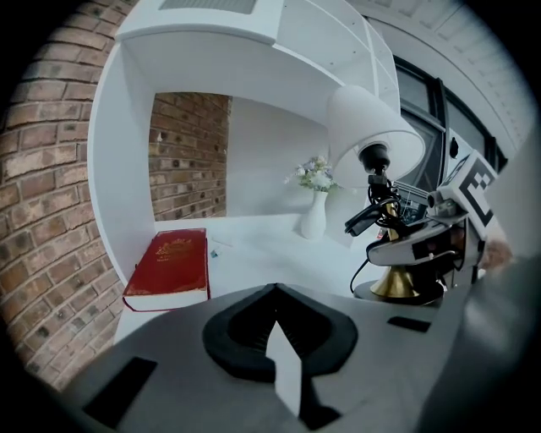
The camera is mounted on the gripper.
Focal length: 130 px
Q: Is pixel (372, 279) nearer than 20 inches to the camera or not?
A: Yes
Q: For pixel (182, 236) and pixel (373, 123), whose distance to the camera is larger?
A: pixel (182, 236)
Q: Does the camera see pixel (214, 125) from a shorter distance than pixel (276, 134)?
A: Yes
Q: Find the depth of pixel (198, 222). Answer in inches. Just the number.
A: 15.8
Q: Tell me the distance between pixel (210, 287) and pixel (214, 125). Answer in inches. Just the number.
A: 33.3
Q: Could you estimate how far pixel (210, 287) is from the camera in inches? Just the number.
A: 9.7
Q: Next, the distance between pixel (198, 222) and pixel (182, 236). Answer in inches. Just the number.
A: 3.0
Q: Kindly provide the distance between pixel (372, 279) and pixel (373, 123). Answer in inches. Just the number.
A: 15.7
